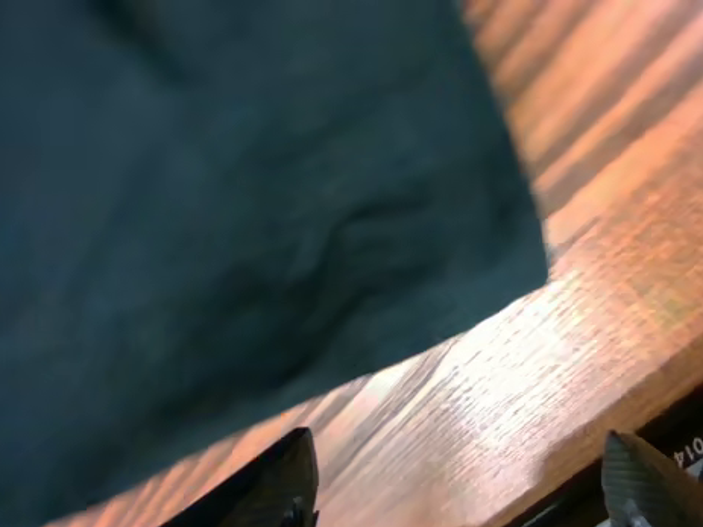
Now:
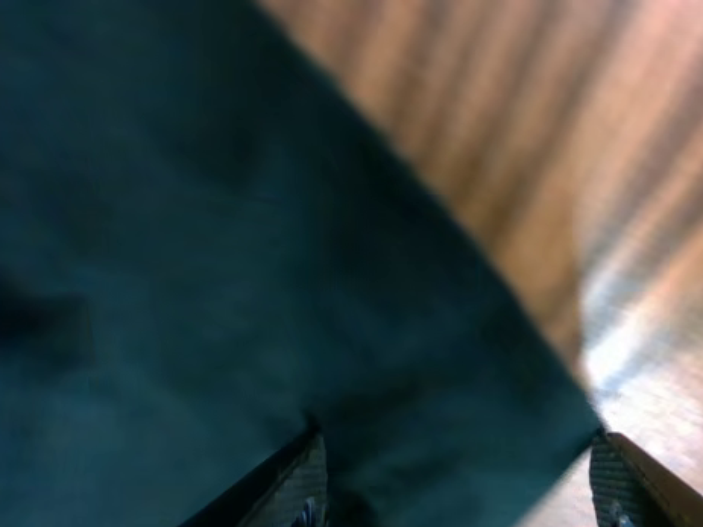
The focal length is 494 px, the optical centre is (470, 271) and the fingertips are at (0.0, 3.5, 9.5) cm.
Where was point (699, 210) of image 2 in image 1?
[634, 126]
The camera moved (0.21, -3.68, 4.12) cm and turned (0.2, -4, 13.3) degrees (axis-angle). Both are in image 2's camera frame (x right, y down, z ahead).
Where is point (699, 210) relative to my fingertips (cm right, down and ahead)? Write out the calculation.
In image 1: (634, 126)
Lens distortion: small
Corrected for the turn = (634, 126) rotated by (-0.2, 4, -13.3) degrees = (634, 86)
Parallax in y = 86 - 210 = -124 px
Pixels from centre = 86 - 271 = -185 px
Depth = (focal length × move down - pixels from centre × move ahead) / parallax = (494 × (-3.68) - (-185) × 4.12) / (-124) = (-1817.92 - (-762.2)) / (-124) = -1055.72 / (-124) = 8.5 cm
Right of the camera = (x - centre x) × depth / focal length = (699 - 470) × 8.5 / 494 = 3.9 cm
Down from the camera = (y - centre y) × depth / focal length = (210 - 271) × 8.5 / 494 = -1.0 cm
Offset = (right, down, depth) - fingertips = (3.9, -1.0, 8.5) - (0.0, 3.5, 9.5) = (3.9, -4.5, -1.0) cm
If I closed now, would that point be between the fingertips? no
